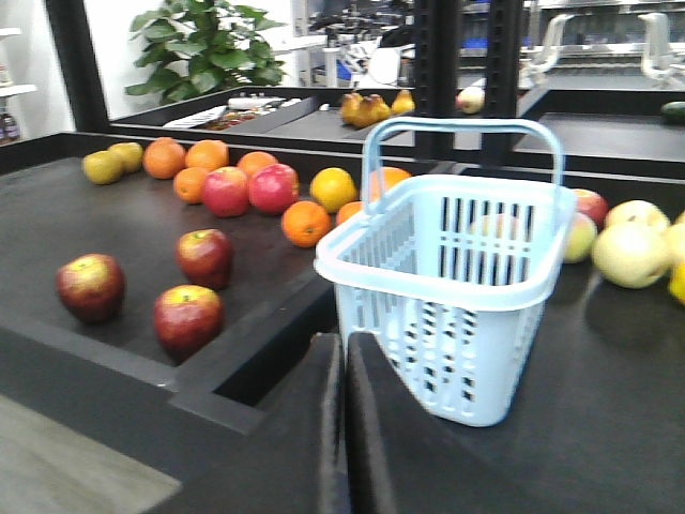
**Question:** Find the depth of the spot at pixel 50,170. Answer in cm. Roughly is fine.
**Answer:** Looks like 141 cm.

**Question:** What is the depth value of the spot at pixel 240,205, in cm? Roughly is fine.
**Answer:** The camera is 99 cm from the spot at pixel 240,205.

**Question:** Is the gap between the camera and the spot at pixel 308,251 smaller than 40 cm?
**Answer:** No

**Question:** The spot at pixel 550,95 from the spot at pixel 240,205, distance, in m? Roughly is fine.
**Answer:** Around 1.12 m.

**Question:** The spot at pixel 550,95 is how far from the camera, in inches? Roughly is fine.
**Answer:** Close to 64 in.

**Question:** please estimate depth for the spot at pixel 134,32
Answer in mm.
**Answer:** Around 3107 mm.

